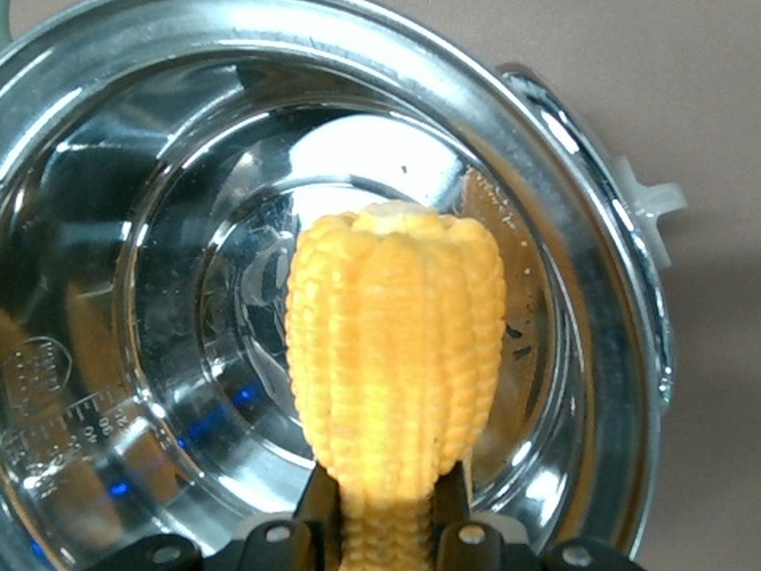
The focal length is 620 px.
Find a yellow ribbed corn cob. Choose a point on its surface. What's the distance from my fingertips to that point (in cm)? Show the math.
Where the fingertips would meet: at (394, 490), depth ≈ 16.4 cm
Yellow ribbed corn cob: at (396, 286), depth ≈ 12.2 cm
Ahead = object depth − fingertip depth = 12.2 − 16.4 = -4.2 cm
Right of the fingertips ≈ 0.3 cm
Down from the fingertips ≈ -5.6 cm
Total distance = √(ahead² + right² + down²) = √((-4.2)² + 0.3² + (-5.6)²) = 7.0 cm
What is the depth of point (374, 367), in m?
0.125
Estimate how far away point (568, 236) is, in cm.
15.2
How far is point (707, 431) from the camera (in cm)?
28.5
